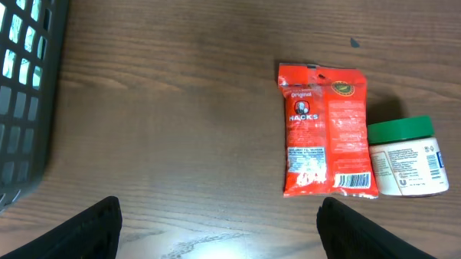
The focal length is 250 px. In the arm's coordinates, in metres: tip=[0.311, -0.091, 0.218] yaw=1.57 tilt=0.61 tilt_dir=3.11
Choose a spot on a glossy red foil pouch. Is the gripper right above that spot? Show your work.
Glossy red foil pouch: at (324, 91)
Going straight down, the gripper lands at: (213, 176)
Gap right in the image ≈ 0.134 m
Gap up in the image ≈ 0.104 m
Image right, in the arm's axes = (cos(yaw), sin(yaw)) = (cos(1.57), sin(1.57)) = (0.001, 1.000)
Image up, in the arm's axes = (-sin(yaw), cos(yaw)) = (-1.000, 0.001)
Move = gap right × image right + gap up × image up = 0.134 × (0.001, 1.000) + 0.104 × (-1.000, 0.001) = (-0.104, 0.134) m
New position = tip + move = (0.311, -0.091) + (-0.104, 0.134) = (0.207, 0.043) m
Length of the move = √((-0.104)² + 0.134²) = 0.170 m
Lined up (within 0.02 m)? 0.170 ≥ 0.02, so no
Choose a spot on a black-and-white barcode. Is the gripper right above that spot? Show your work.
Black-and-white barcode: at (351, 180)
Going straight down, the gripper lands at: (213, 176)
Gap right in the image ≈ 0.161 m
Gap up in the image ≈ -0.002 m
Image right, in the arm's axes = (cos(yaw), sin(yaw)) = (cos(1.57), sin(1.57)) = (0.001, 1.000)
Image up, in the arm's axes = (-sin(yaw), cos(yaw)) = (-1.000, 0.001)
Move = gap right × image right + gap up × image up = 0.161 × (0.001, 1.000) + (-0.002) × (-1.000, 0.001) = (0.002, 0.161) m
New position = tip + move = (0.311, -0.091) + (0.002, 0.161) = (0.313, 0.070) m
Length of the move = √(0.002² + 0.161²) = 0.161 m
Lined up (within 0.02 m)? 0.161 ≥ 0.02, so no
